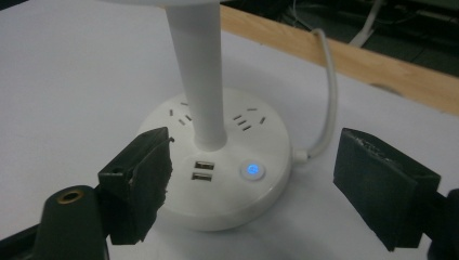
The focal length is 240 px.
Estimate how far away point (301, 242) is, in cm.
15.6
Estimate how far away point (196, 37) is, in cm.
10.3
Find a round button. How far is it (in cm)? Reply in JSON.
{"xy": [252, 168], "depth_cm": 15.6}
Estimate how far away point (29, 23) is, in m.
0.349
